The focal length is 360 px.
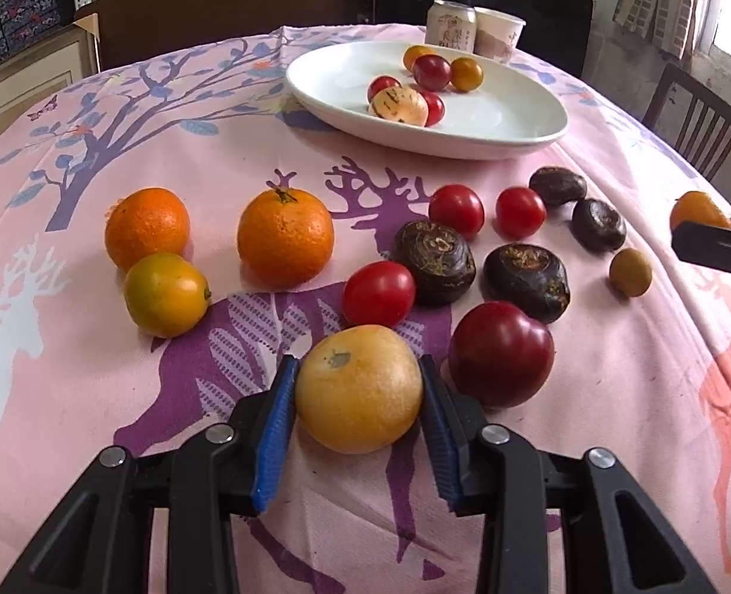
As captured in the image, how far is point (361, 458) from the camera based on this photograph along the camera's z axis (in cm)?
12.4

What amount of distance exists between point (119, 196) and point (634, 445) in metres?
0.333

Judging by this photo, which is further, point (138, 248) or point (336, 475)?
point (138, 248)

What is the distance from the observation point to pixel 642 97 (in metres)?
1.006

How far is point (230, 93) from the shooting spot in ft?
1.012

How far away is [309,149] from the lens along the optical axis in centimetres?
24.0

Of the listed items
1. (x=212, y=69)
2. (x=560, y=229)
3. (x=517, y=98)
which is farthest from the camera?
(x=212, y=69)

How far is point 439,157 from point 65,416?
277 mm

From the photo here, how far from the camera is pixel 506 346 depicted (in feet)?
0.389

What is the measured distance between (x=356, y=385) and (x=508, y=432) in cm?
4.5

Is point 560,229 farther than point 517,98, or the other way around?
point 517,98

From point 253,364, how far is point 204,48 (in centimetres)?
49.5

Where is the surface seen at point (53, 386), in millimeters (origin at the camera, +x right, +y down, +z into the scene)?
(-146, 45, 121)

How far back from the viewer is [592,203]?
19.9 cm

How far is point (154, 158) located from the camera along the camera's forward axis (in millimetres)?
228

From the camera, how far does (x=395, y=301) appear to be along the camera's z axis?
0.468 feet

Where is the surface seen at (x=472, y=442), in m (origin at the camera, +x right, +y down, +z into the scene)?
(0.025, 0.035, 0.079)

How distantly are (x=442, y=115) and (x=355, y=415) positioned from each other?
23.8 centimetres

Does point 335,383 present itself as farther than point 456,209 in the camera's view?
No

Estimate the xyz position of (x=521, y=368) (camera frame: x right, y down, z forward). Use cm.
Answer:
(5.4, 2.5, 11.6)

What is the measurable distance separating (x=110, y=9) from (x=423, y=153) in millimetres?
1137

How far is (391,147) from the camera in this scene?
228mm

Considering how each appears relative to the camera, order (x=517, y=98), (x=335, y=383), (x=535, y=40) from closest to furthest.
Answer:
(x=335, y=383) → (x=517, y=98) → (x=535, y=40)
